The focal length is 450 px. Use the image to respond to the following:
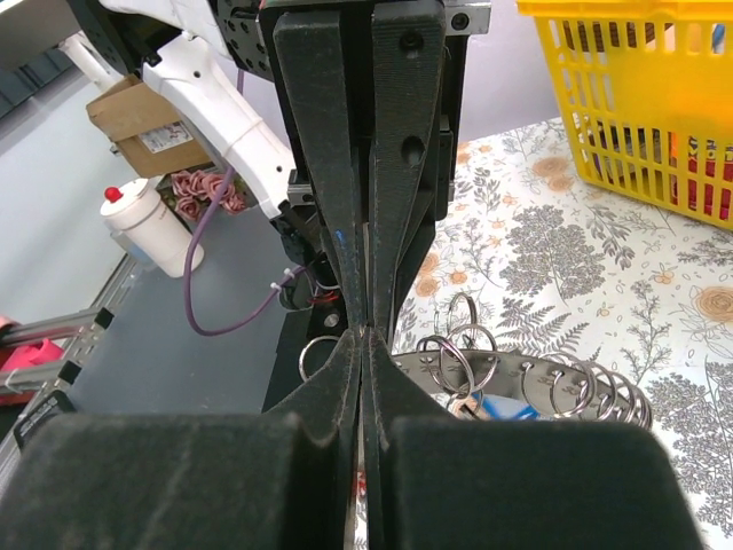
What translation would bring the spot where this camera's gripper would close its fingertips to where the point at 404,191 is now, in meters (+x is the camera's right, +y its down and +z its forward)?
(0.015, -0.050, 0.009)

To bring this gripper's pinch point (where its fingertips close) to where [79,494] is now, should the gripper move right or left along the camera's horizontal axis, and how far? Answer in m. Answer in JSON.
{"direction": "left", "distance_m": 0.018}

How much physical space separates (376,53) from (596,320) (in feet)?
1.23

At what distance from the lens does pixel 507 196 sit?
59.5 cm

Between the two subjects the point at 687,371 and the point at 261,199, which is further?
the point at 261,199

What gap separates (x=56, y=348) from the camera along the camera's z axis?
786mm

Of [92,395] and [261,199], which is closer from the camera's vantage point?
[261,199]

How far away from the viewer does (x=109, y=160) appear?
2528mm

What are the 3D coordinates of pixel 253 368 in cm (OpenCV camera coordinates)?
(-14.2, 11.1, 56.6)

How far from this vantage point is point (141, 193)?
0.69 metres

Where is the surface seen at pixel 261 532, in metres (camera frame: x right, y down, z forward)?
(-0.007, 0.017, 0.029)

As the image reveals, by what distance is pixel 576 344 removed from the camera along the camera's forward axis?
41.9 cm

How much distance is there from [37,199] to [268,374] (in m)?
2.25

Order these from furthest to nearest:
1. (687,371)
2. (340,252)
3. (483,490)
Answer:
(687,371), (340,252), (483,490)

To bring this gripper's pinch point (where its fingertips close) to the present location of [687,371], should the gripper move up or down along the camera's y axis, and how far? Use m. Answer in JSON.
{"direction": "down", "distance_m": 0.056}

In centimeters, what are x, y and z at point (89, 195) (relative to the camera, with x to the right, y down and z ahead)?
(-149.3, -45.6, 240.3)

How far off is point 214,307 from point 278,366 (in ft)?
0.65

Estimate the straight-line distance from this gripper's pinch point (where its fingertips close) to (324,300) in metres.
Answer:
0.44

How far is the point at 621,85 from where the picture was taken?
404 mm

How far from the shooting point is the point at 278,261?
0.70 metres

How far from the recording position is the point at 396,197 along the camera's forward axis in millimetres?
158

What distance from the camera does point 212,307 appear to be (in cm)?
69.1

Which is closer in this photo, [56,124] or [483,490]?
[483,490]

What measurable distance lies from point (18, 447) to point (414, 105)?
0.78m

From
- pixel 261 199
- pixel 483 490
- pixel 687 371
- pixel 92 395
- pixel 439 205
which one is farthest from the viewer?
pixel 92 395

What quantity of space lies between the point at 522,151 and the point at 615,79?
0.793ft

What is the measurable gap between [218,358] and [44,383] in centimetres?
32.8
